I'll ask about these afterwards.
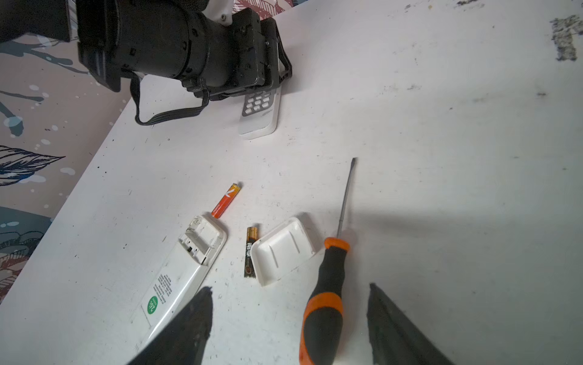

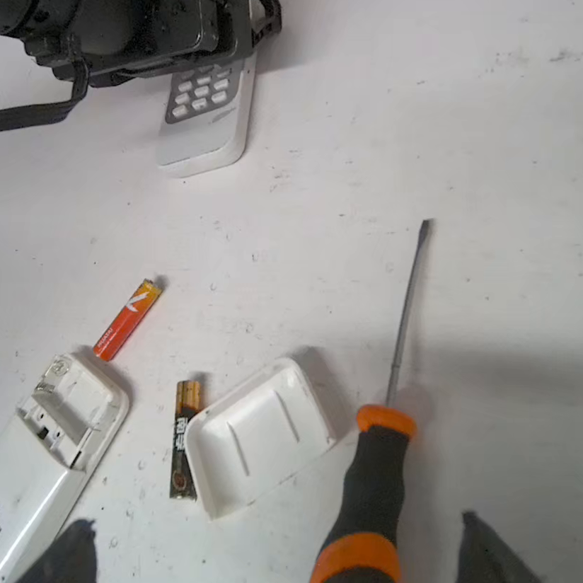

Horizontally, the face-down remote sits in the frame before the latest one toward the left.
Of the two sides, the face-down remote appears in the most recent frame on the left.
